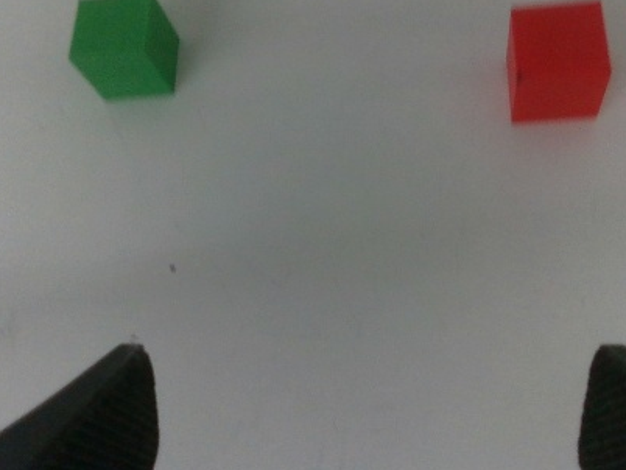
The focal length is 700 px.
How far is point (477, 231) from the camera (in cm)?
40.7
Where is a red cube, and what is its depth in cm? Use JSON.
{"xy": [556, 45], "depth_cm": 38.8}
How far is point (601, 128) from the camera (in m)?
0.418
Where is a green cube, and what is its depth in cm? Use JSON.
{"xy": [123, 42], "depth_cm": 44.4}
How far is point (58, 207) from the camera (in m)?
0.456
